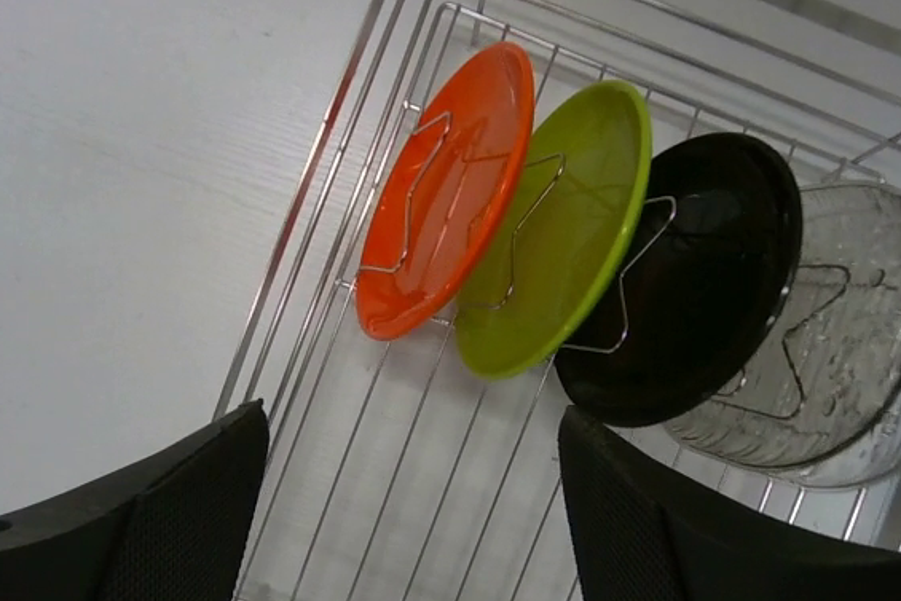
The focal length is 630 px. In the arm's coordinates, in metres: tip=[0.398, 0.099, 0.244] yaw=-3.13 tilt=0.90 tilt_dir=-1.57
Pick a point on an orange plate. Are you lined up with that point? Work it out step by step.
Orange plate: pixel (453, 180)
Going straight down, the gripper lands at: (422, 382)
Offset right in the picture ≈ 0.015 m
Offset up in the picture ≈ 0.095 m
Picture right, in the arm's axes = (cos(yaw), sin(yaw)) = (cos(-3.13), sin(-3.13)) = (-1.000, -0.012)
Picture up, in the arm's axes = (-sin(yaw), cos(yaw)) = (0.012, -1.000)
Move = offset right · picture right + offset up · picture up = 0.015 · (-1.000, -0.012) + 0.095 · (0.012, -1.000) = (-0.014, -0.095) m
New position = tip + move = (0.398, 0.099) + (-0.014, -0.095) = (0.384, 0.004) m
Distance to move = √((-0.014)² + (-0.095)²) = 0.096 m
Lined up (within 0.02 m)? 0.096 ≥ 0.02, so no
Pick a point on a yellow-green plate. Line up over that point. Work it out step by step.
Yellow-green plate: pixel (573, 241)
Going straight down, the gripper lands at: (422, 382)
Offset right in the picture ≈ 0.067 m
Offset up in the picture ≈ 0.066 m
Picture right, in the arm's axes = (cos(yaw), sin(yaw)) = (cos(-3.13), sin(-3.13)) = (-1.000, -0.012)
Picture up, in the arm's axes = (-sin(yaw), cos(yaw)) = (0.012, -1.000)
Move = offset right · picture right + offset up · picture up = 0.067 · (-1.000, -0.012) + 0.066 · (0.012, -1.000) = (-0.066, -0.067) m
New position = tip + move = (0.398, 0.099) + (-0.066, -0.067) = (0.332, 0.032) m
Distance to move = √((-0.066)² + (-0.067)²) = 0.094 m
Lined up before moving (within 0.02 m)? 0.094 ≥ 0.02, so no
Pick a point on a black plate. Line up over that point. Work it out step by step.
Black plate: pixel (708, 289)
Going straight down, the gripper lands at: (422, 382)
Offset right in the picture ≈ 0.129 m
Offset up in the picture ≈ 0.046 m
Picture right, in the arm's axes = (cos(yaw), sin(yaw)) = (cos(-3.13), sin(-3.13)) = (-1.000, -0.012)
Picture up, in the arm's axes = (-sin(yaw), cos(yaw)) = (0.012, -1.000)
Move = offset right · picture right + offset up · picture up = 0.129 · (-1.000, -0.012) + 0.046 · (0.012, -1.000) = (-0.128, -0.048) m
New position = tip + move = (0.398, 0.099) + (-0.128, -0.048) = (0.270, 0.051) m
Distance to move = √((-0.128)² + (-0.048)²) = 0.137 m
Lined up before moving (within 0.02 m)? 0.137 ≥ 0.02, so no
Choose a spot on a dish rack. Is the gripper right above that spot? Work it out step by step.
Dish rack: pixel (407, 587)
Going straight down, the gripper lands at: (422, 382)
Offset right in the picture ≈ -0.008 m
Offset up in the picture ≈ -0.127 m
Picture right, in the arm's axes = (cos(yaw), sin(yaw)) = (cos(-3.13), sin(-3.13)) = (-1.000, -0.012)
Picture up, in the arm's axes = (-sin(yaw), cos(yaw)) = (0.012, -1.000)
Move = offset right · picture right + offset up · picture up = -0.008 · (-1.000, -0.012) + (-0.127) · (0.012, -1.000) = (0.006, 0.127) m
New position = tip + move = (0.398, 0.099) + (0.006, 0.127) = (0.404, 0.226) m
Distance to move = √(0.006² + 0.127²) = 0.127 m
Lined up (within 0.02 m)? 0.127 ≥ 0.02, so no
